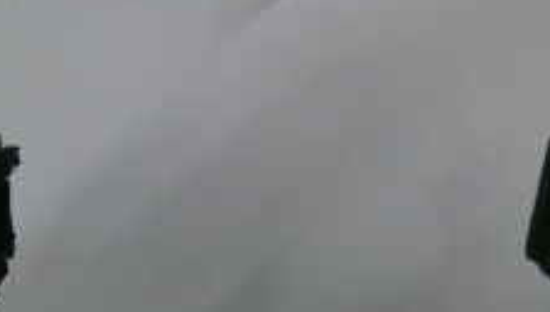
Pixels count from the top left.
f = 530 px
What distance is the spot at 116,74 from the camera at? 16.8 cm.
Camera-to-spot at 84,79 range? 16.8 cm.
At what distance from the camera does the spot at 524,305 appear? 13.2 cm.
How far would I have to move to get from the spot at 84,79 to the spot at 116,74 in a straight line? 1.1 cm.
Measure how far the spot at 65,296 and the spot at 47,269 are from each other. 1.0 cm.
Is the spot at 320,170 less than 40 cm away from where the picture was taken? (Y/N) Y.
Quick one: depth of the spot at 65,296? 13.9 cm.
